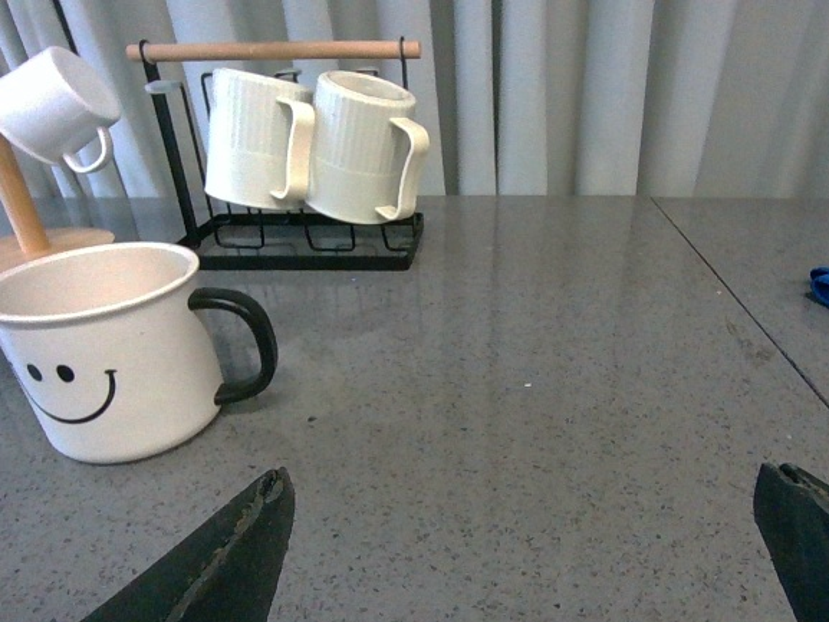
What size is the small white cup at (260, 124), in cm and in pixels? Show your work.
Physical size ≈ 9.7 cm
Opposite edges: (252, 206), (265, 76)
Size in the image = sqrt((265 - 252)^2 + (206 - 76)^2) = 131 px
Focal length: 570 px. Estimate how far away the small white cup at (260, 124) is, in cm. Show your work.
Distance = focal length * physical size / size in the image = 570 * 9.7 / 131 = 42.2 cm
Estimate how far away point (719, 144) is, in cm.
69.4
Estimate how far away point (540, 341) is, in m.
0.392
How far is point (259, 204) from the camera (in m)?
0.458
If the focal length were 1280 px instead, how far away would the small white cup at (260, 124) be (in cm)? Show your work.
Distance = focal length * physical size / size in the image = 1280 * 9.7 / 131 = 94.8 cm
